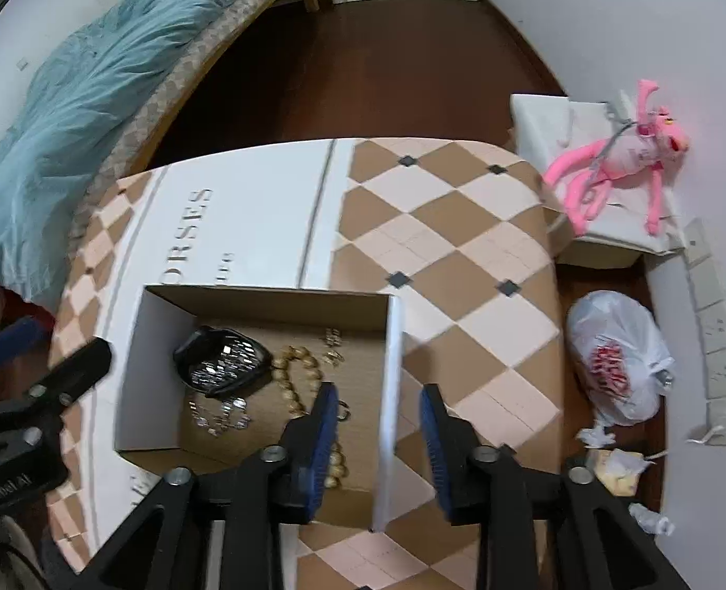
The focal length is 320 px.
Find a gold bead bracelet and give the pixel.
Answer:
[290, 373]

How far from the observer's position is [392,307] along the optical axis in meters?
0.157

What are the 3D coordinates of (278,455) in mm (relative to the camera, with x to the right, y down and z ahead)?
(-23, 42, 76)

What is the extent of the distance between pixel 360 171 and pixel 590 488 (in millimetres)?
286

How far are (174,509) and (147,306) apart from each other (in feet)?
0.592

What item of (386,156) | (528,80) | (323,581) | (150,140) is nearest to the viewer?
(323,581)

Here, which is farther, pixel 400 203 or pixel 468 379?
pixel 400 203

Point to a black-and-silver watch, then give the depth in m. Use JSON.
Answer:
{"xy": [224, 360], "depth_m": 0.221}

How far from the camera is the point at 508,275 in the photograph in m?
0.228

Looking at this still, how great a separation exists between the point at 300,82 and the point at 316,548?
1.398 meters

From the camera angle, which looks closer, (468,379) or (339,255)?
(468,379)

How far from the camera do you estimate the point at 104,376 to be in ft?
0.358

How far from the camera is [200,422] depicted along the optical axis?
21.7cm

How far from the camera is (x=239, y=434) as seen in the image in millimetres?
211

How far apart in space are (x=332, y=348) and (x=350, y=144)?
0.201 metres

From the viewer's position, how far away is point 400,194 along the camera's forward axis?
0.266 m

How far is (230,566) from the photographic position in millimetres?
40

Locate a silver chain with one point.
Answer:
(223, 418)

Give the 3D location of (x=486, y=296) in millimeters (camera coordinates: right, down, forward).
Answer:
(91, 1, 225)

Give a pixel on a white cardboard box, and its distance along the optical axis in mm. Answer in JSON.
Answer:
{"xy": [157, 373], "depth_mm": 198}

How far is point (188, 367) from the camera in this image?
8.49 inches

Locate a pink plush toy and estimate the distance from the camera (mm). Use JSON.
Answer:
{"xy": [620, 155], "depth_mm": 458}

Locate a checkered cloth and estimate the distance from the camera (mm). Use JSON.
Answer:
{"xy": [459, 248], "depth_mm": 241}
